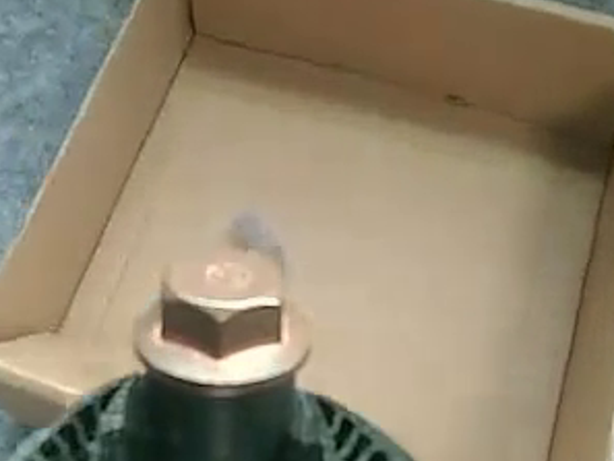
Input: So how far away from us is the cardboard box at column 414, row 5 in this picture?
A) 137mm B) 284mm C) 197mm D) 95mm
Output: B
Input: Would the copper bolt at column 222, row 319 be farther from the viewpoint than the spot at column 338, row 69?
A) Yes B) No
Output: B
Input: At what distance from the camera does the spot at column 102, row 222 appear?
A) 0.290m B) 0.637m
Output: A
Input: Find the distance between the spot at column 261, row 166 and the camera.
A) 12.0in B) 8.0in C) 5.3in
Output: A
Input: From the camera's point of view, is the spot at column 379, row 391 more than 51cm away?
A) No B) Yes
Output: A
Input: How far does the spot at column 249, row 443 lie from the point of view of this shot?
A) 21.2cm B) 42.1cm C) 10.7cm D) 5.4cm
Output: C
